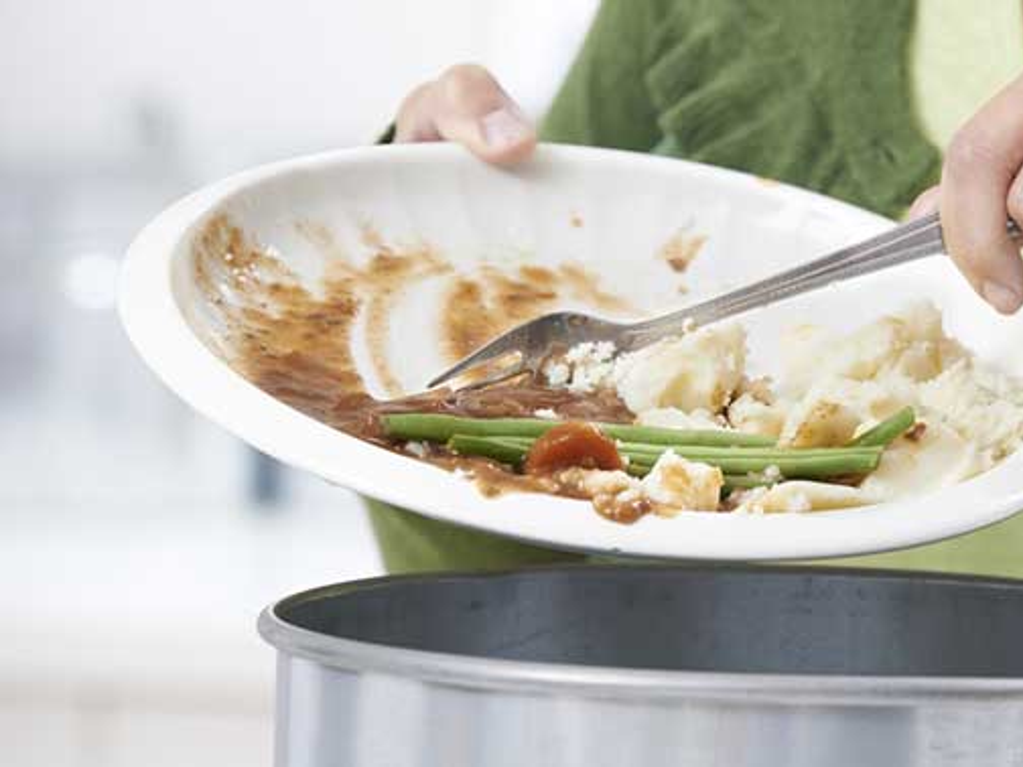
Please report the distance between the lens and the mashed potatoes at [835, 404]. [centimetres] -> 68.3 centimeters
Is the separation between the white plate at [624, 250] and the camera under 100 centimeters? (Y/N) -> Y
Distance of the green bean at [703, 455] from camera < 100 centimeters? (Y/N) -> Y
